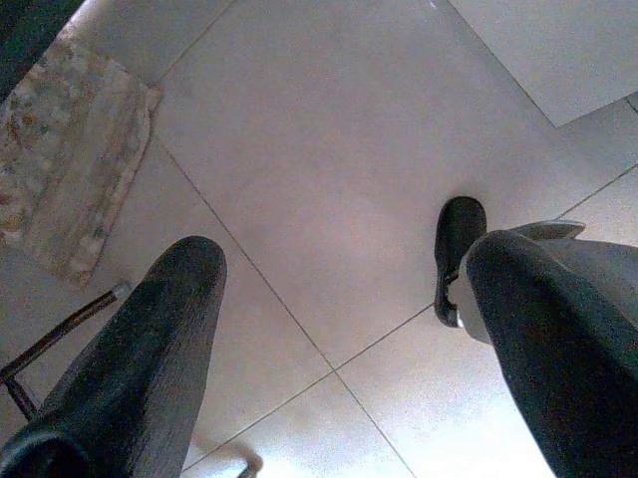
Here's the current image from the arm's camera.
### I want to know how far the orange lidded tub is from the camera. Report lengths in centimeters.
not found

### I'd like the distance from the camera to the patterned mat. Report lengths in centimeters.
65.3 centimetres

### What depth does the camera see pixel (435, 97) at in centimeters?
57.0 centimetres

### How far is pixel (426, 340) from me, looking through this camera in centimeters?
60.4 centimetres

